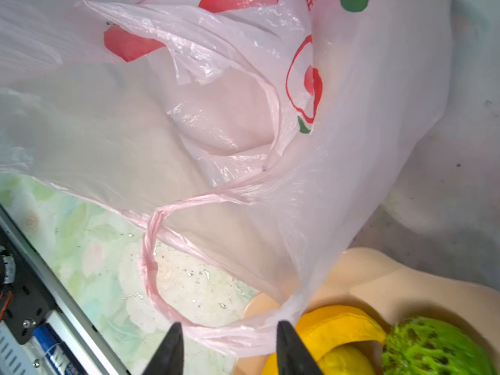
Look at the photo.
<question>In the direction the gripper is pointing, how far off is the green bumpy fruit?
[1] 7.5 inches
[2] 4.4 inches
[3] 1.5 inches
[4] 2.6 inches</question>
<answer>[3]</answer>
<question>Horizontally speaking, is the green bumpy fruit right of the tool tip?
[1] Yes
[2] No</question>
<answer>[1]</answer>
